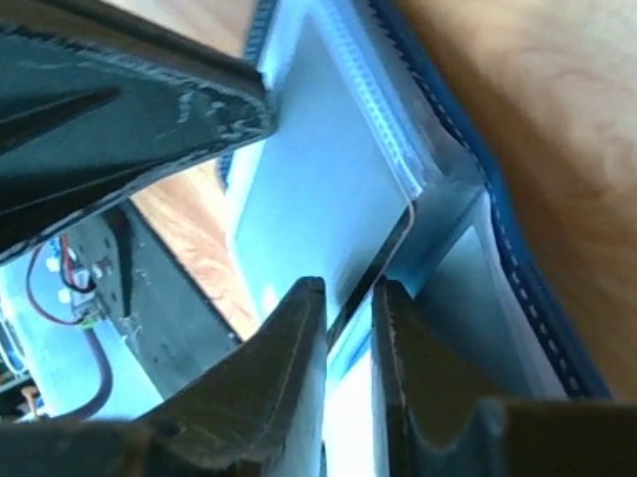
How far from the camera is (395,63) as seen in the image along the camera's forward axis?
0.14 metres

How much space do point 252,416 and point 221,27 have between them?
0.15 m

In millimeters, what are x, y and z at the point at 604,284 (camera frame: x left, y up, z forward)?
(-52, -8, 127)

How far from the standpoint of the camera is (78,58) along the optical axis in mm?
143

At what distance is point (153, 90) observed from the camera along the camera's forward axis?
154 mm

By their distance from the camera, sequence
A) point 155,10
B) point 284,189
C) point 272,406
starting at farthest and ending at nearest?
point 155,10 → point 284,189 → point 272,406

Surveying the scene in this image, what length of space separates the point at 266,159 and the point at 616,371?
0.309 feet

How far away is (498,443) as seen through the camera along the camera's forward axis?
0.03 m

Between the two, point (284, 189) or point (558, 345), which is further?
point (284, 189)

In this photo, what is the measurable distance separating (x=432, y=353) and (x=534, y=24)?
2.34 inches

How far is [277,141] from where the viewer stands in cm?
17.1

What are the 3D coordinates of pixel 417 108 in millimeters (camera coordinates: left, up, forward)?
(-19, 24, 131)

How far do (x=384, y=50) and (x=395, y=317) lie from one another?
0.05m

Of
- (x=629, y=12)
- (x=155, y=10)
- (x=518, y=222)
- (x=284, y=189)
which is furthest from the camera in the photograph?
(x=155, y=10)

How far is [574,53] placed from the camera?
114 millimetres

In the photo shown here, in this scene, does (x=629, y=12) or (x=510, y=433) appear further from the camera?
(x=629, y=12)

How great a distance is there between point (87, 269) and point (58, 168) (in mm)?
263

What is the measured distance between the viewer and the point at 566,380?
0.382ft

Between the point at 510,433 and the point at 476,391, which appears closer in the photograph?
the point at 510,433

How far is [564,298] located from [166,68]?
0.09 meters

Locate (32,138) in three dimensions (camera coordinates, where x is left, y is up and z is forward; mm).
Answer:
(59, 21, 150)

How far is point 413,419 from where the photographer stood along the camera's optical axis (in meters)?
0.07

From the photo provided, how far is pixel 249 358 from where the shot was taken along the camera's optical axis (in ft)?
0.32
